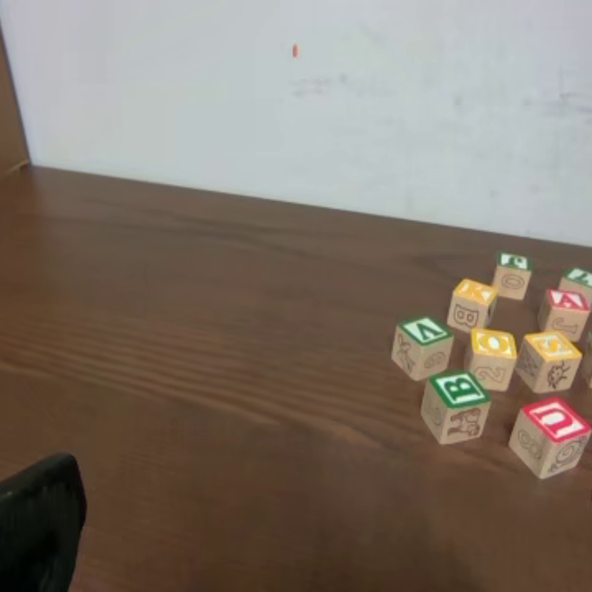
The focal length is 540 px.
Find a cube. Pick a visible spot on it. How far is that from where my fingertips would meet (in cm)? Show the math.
Where the fingertips would meet: at (330, 486), depth ≈ 9.5 cm
Cube: at (550, 438), depth ≈ 29.5 cm
Forward = object depth - fingertip depth = 29.5 - 9.5 = 20.0 cm
Right of the fingertips ≈ 11.9 cm
Down from the fingertips ≈ 4.4 cm
Straight-line distance = √(forward² + right² + down²) = √(20.0² + 11.9² + 4.4²) = 23.7 cm
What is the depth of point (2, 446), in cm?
30.0
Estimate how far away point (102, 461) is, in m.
0.297
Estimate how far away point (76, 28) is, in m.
0.594
